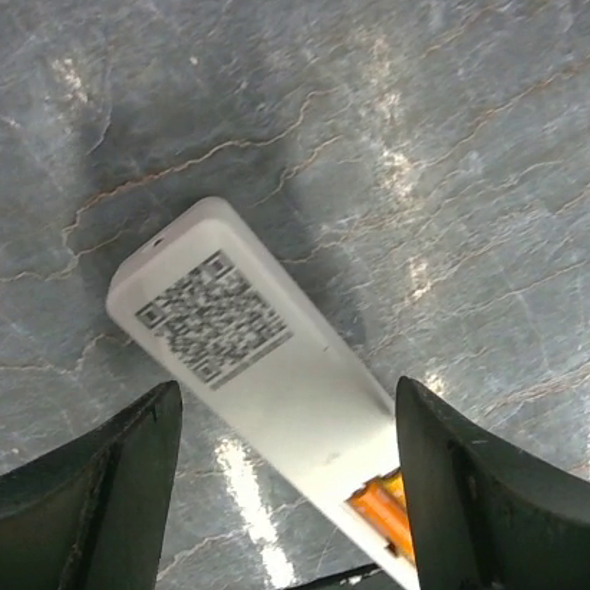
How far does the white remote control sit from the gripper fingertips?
Roughly 0.7 inches.
